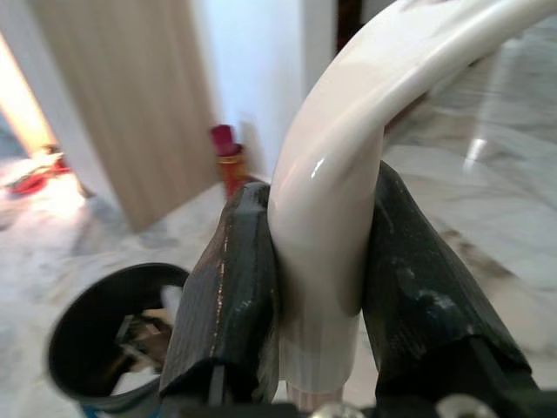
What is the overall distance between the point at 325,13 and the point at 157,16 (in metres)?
0.48

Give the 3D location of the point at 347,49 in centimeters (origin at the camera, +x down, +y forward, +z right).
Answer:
(-2.8, 6.4, 1.2)

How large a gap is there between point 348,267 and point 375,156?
0.073 feet

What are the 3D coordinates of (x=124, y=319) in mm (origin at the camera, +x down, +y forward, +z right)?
(259, 771, -346)

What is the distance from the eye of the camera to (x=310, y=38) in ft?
2.95

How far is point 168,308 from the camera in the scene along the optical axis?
0.73 metres

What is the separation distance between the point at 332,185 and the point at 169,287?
29.95 inches

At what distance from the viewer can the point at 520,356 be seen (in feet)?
0.22

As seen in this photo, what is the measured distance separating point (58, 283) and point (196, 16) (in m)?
0.92

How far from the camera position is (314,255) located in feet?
0.21

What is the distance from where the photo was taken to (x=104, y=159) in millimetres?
1037

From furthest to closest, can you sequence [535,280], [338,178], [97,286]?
[535,280]
[97,286]
[338,178]

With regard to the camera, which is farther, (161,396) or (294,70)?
(294,70)

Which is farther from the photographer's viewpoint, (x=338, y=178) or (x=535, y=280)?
(x=535, y=280)

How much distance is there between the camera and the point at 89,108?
95.8 cm

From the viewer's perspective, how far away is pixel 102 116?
3.245 feet

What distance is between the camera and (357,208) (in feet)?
0.20

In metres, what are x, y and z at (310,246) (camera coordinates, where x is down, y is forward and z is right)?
(0.008, 0.063, 0.005)

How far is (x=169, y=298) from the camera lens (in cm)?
73.5

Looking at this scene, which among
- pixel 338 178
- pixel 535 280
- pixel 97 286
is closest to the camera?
pixel 338 178

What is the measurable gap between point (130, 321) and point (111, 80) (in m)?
0.65

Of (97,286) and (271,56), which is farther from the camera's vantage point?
(271,56)

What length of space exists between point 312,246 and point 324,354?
38 mm
